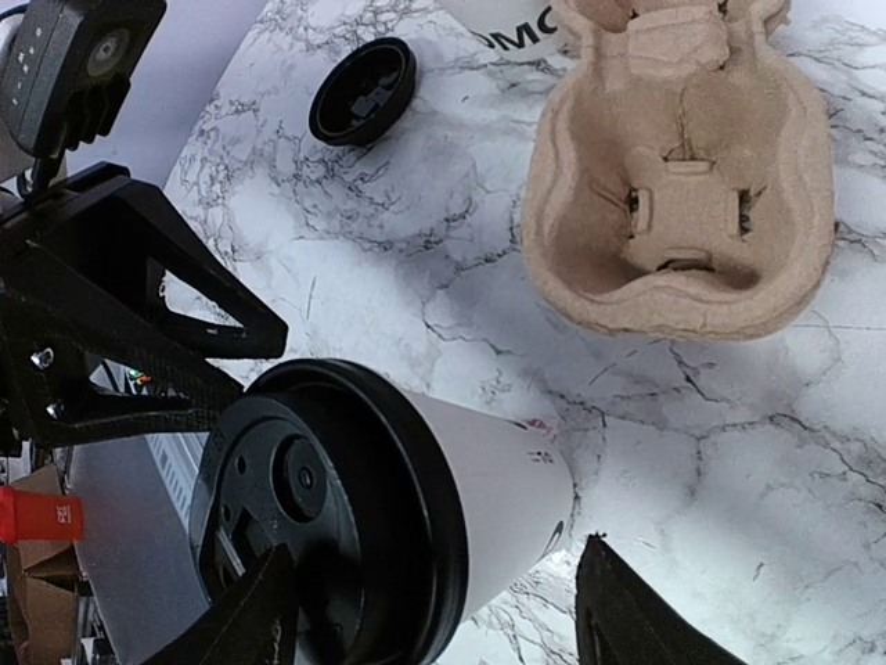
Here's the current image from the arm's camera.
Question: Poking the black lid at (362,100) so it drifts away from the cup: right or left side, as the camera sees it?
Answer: right

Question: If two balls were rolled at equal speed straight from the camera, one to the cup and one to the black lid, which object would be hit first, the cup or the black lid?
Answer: the cup

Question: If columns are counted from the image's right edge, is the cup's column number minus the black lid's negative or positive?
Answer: negative

